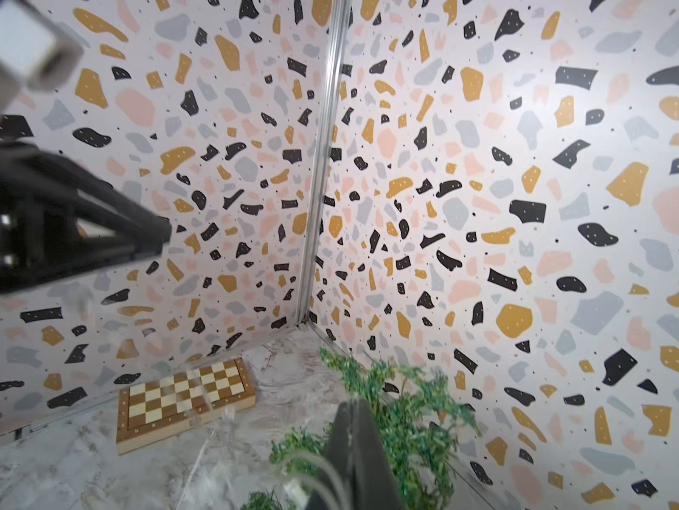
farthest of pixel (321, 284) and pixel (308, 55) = Pixel (321, 284)
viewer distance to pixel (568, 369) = 457 millimeters
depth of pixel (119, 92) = 527 millimeters
